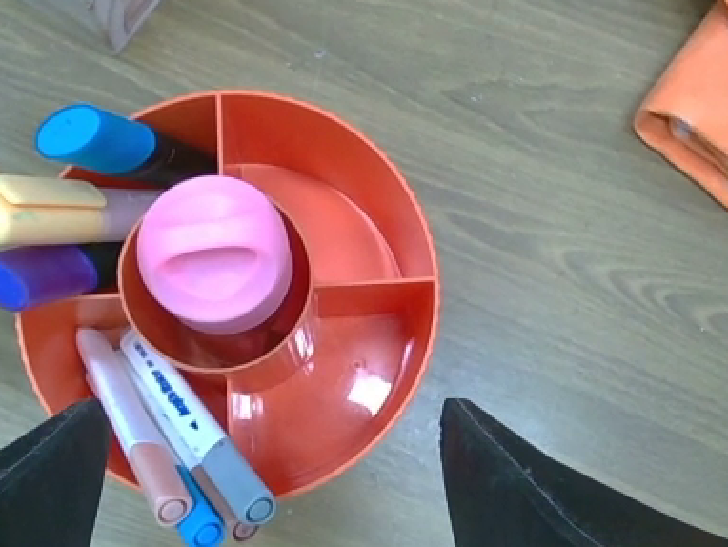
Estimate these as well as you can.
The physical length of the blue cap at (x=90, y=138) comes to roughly 3.8 centimetres.
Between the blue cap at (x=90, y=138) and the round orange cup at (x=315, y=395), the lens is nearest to the blue cap.
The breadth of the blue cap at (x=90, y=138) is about 1.9 centimetres.
